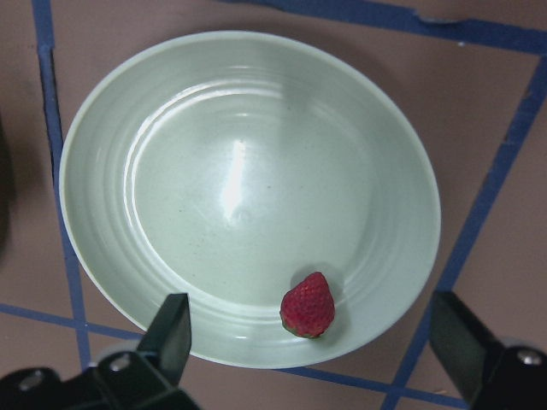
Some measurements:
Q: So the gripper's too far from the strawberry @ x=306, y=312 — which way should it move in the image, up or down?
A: Down.
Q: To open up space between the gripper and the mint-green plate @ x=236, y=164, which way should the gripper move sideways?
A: Right.
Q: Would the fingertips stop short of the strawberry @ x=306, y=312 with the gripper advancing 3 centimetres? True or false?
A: True.
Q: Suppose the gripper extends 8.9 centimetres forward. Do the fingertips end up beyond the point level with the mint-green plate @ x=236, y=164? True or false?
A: True.
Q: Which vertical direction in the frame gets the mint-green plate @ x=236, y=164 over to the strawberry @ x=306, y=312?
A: Down.
